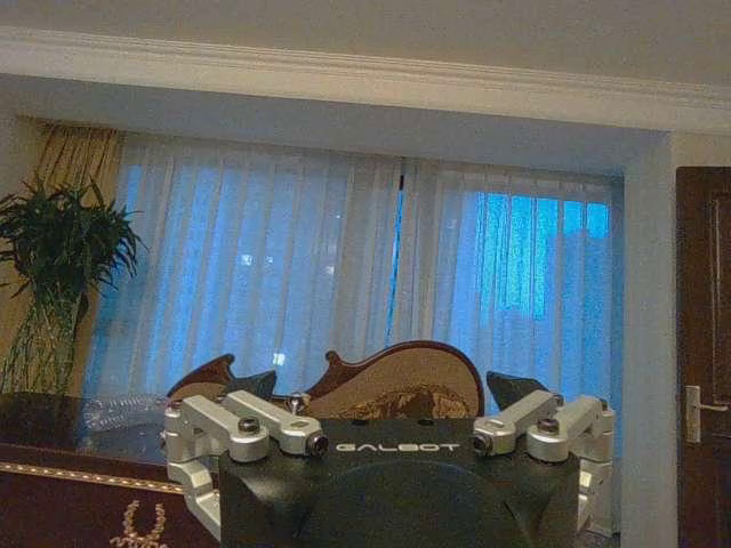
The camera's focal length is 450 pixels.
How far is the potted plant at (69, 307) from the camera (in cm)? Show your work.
Physical size ≈ 105.3 cm
Edges: (69, 185), (69, 380)
Size in the image = 380 - 185 = 195 px
Depth = focal length × physical size / size in the image = 450 × 105.3 / 195 = 243.0 cm
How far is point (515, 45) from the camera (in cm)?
208.0
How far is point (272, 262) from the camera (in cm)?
313.2
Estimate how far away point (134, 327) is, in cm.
308.4
